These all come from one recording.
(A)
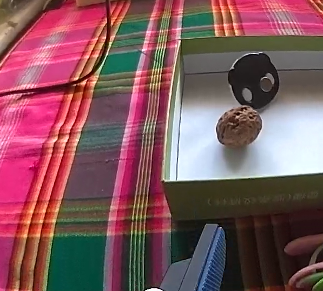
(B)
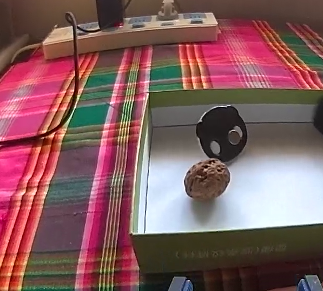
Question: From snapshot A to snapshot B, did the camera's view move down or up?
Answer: Up

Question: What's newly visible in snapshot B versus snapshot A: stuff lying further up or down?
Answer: Up

